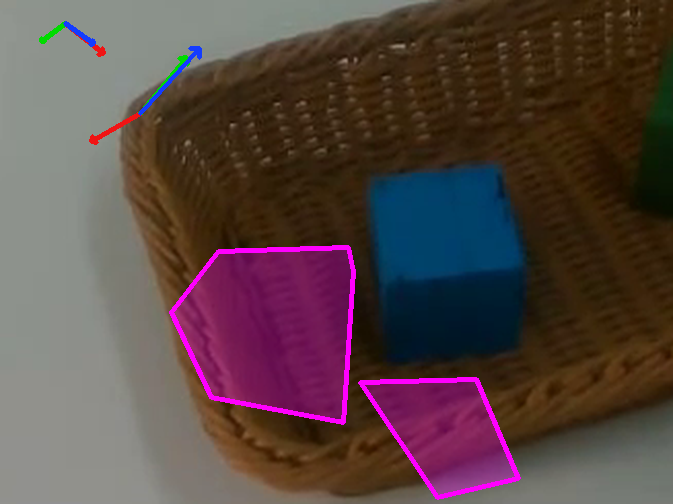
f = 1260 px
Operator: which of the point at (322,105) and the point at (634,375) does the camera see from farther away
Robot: The point at (322,105)
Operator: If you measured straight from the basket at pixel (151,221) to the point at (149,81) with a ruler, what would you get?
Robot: 15.7 cm
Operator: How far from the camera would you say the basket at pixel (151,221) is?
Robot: 44.5 cm
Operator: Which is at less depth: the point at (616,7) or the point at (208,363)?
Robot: The point at (208,363)
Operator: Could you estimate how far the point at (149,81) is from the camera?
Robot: 58.5 cm
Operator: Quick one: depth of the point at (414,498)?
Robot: 43.9 cm
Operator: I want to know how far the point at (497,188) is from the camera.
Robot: 44.8 cm
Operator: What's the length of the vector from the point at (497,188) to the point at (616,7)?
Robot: 12.7 cm
